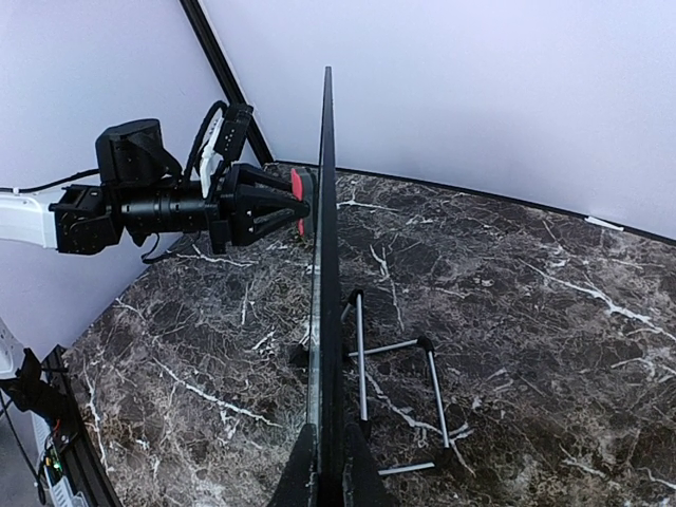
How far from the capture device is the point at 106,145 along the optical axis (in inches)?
11.95

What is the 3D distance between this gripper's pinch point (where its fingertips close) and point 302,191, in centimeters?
29.0

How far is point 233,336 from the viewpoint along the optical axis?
517mm

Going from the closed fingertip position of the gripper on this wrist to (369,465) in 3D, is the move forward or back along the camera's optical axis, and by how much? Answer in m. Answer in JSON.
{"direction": "back", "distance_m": 0.023}

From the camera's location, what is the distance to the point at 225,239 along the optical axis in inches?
13.87

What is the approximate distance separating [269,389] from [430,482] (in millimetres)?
227

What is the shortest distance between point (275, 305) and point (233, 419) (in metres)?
0.185

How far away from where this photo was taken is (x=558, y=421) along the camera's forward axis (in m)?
0.283

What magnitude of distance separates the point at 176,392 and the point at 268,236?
1.081 ft

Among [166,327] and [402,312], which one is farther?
[166,327]

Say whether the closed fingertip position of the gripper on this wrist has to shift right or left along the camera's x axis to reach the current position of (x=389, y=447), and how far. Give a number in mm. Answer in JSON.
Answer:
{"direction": "right", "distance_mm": 62}

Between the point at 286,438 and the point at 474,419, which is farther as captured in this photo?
the point at 286,438

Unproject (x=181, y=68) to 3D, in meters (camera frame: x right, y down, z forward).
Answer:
(-0.351, -0.443, 0.736)

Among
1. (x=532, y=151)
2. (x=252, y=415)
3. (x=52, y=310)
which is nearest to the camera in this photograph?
(x=252, y=415)

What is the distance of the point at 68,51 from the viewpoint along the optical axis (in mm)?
531

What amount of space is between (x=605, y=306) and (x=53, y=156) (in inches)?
38.19

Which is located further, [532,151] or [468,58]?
[532,151]

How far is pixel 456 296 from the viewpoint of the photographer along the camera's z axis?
0.439 metres

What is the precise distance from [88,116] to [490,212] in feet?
2.628

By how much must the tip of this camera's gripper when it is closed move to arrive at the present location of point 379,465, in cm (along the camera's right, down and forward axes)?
(5.1, 16.1, 22.6)

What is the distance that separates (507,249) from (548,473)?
302 millimetres

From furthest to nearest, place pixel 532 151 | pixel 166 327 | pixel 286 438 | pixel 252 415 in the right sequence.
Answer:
pixel 166 327, pixel 532 151, pixel 252 415, pixel 286 438

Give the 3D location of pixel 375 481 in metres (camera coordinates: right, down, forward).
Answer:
(0.010, 0.047, 0.064)

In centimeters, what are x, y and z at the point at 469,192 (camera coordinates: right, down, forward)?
(23.9, -10.4, 57.6)

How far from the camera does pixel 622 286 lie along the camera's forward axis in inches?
13.77

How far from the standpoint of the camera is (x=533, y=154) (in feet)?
1.563

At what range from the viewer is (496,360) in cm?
35.7
